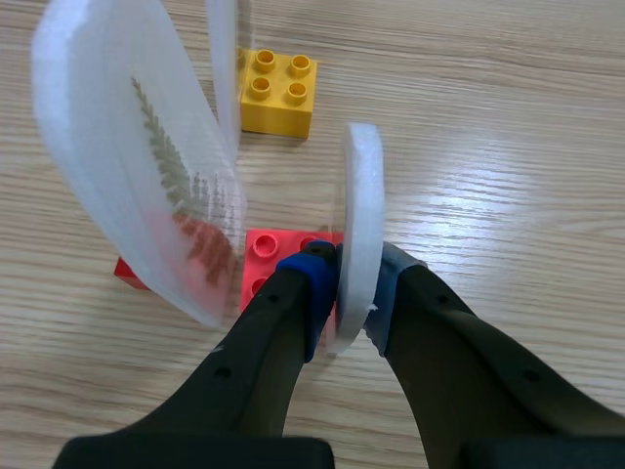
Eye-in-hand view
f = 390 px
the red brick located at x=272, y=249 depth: 156mm
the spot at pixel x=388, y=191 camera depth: 187mm
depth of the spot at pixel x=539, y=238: 183mm
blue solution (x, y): Blue solution not visible
